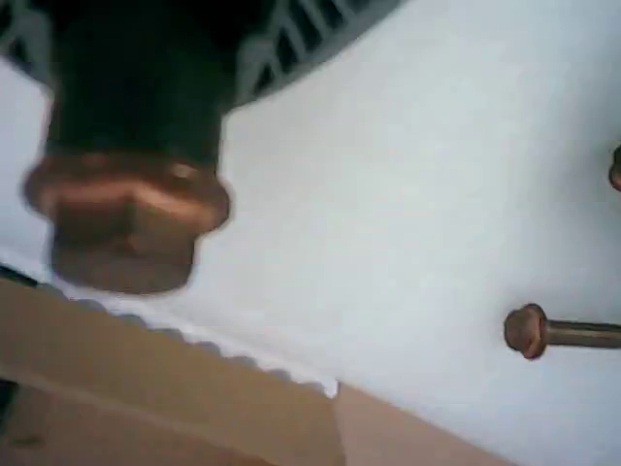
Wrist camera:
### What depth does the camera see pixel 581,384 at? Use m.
The estimated depth of pixel 581,384 from the camera is 0.258 meters.

